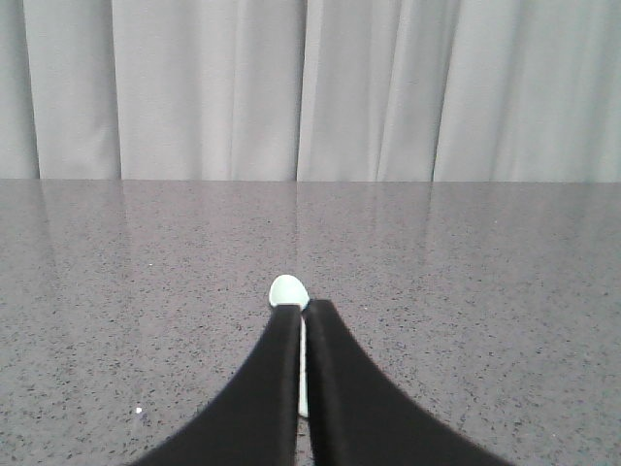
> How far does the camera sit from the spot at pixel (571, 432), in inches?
approximately 10.7 in
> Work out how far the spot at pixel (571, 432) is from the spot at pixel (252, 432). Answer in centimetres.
approximately 27.7 cm
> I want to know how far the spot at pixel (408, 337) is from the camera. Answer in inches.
approximately 14.1 in
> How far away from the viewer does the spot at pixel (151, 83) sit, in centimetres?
approximately 71.0 cm
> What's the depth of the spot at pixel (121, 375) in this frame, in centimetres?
approximately 30.8 cm
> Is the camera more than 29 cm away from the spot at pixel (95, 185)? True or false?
true
